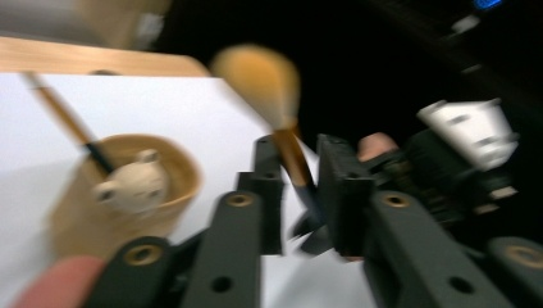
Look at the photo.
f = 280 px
Query: At what distance from the camera does the tan cup @ (128, 198) appear, in cm? Digits only.
Result: 13.8
Query: Need depth of the point at (153, 68) from the camera. Give it in cm. Digits only.
Result: 48.9
Query: Report the point-to-point distance between the tan cup @ (128, 198) and the point at (141, 60). Give it in cm. Digits only.
Result: 42.8
Query: Tell me how far into the scene the point at (524, 131) sits, measured from the camera. Give it in cm. Digits only.
Result: 83.3
Query: The point at (141, 60) is it farther from camera than the point at (169, 103)? (Y/N)
Result: Y
Query: From the point at (316, 203), how far is the point at (153, 68), in cm? Digits only.
Result: 48.0
Query: does the point at (316, 203) sit closer to the lens than the point at (450, 17) does
(Y/N)
Result: Y
Query: Depth reading at the point at (91, 84), in cm? Digits only.
Result: 33.5
